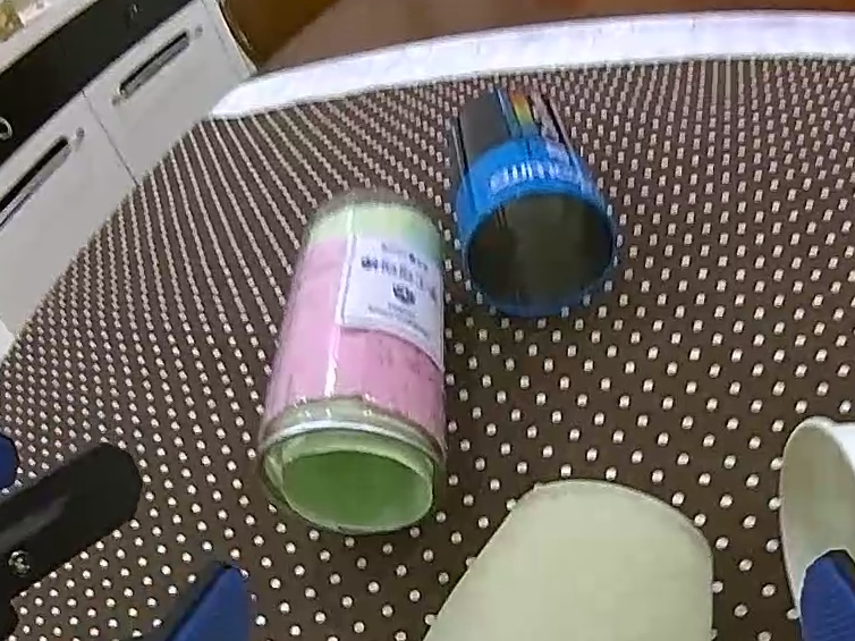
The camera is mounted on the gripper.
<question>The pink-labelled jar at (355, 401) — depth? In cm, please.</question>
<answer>Its depth is about 22.1 cm.</answer>
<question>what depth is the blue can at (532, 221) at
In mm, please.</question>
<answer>It's about 287 mm away.</answer>
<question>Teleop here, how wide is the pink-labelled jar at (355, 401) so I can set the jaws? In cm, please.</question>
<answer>6.2 cm, roughly.</answer>
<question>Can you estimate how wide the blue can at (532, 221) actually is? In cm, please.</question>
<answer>I'd put it at 6.1 cm.</answer>
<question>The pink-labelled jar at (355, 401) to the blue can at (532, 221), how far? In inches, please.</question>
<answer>Around 4.4 in, point to point.</answer>
